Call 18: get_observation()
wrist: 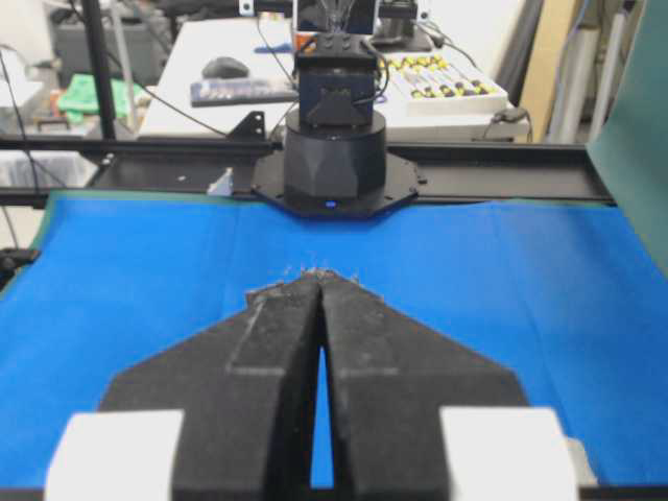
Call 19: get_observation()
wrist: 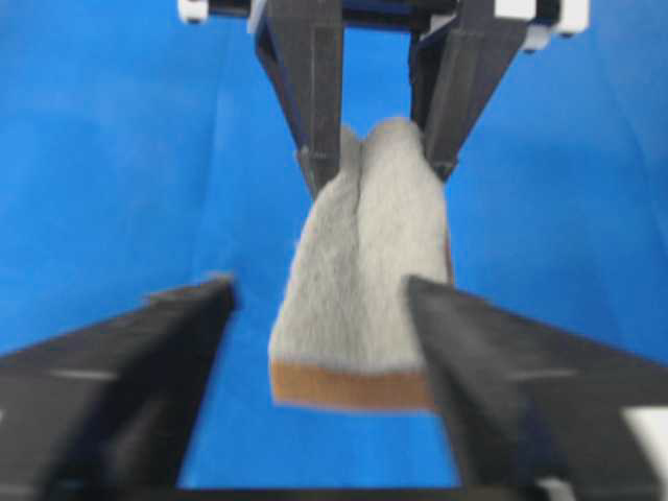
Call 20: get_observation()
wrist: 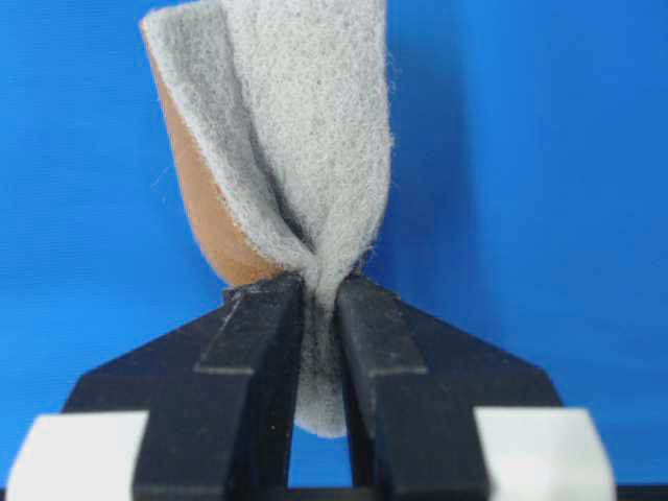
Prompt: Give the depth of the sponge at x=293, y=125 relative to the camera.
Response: 157 mm

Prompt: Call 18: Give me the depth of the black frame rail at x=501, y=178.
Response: 885 mm

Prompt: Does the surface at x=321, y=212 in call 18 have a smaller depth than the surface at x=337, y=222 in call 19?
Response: No

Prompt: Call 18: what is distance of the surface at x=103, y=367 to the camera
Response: 557 mm

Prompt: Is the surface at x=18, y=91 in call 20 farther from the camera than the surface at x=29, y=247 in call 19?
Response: No

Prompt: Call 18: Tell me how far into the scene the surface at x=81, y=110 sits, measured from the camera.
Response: 2938 mm

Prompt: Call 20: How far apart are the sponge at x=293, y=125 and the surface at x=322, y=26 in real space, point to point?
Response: 23 mm

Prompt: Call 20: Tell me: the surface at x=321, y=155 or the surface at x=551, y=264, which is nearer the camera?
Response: The surface at x=321, y=155

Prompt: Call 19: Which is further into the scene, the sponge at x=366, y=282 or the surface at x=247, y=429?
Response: The surface at x=247, y=429

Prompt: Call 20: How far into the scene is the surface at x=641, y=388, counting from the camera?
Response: 181 mm

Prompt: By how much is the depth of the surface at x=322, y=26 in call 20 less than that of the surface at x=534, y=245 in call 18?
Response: 583 mm

